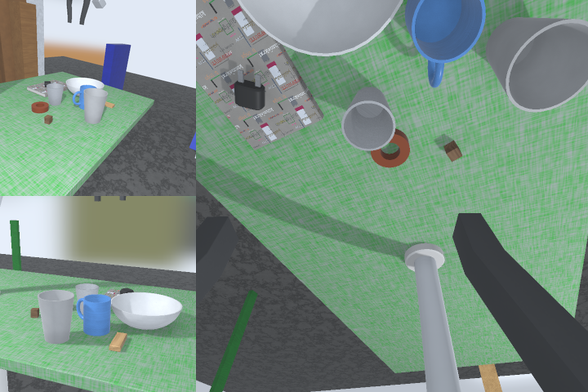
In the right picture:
<question>does the book at pixel (233, 48) fall within 30 inches of gripper tips</question>
<answer>yes</answer>
<question>How far are the tips of the gripper jaws from the mug at pixel (443, 30)?</question>
<answer>13.0 inches</answer>
<question>What is the lateral distance, with direction, from the gripper tips to the block at pixel (452, 151)?</question>
<answer>right: 5.7 inches</answer>
<question>In the left-right direction, how far is the cup at pixel (368, 120) from the fingers?</question>
<answer>right: 0.5 inches</answer>
<question>The roll of tape at pixel (396, 156) closer than 30 inches to the fingertips?</question>
<answer>yes</answer>
